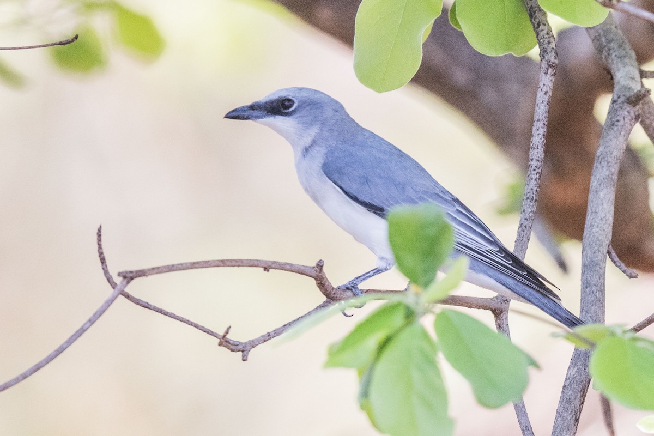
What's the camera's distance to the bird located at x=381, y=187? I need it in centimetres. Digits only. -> 53.8
